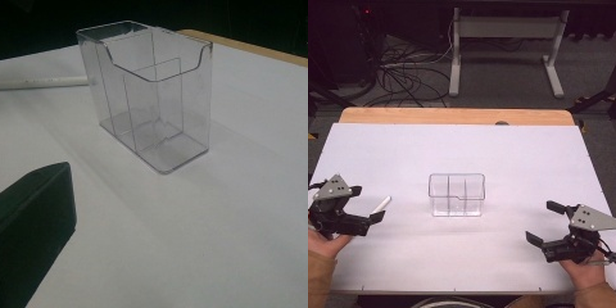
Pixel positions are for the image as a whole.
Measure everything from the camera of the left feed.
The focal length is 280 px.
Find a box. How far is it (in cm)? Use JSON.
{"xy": [153, 94], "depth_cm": 20.0}
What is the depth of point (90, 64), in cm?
26.4
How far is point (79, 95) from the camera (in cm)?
39.0
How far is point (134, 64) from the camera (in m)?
0.292
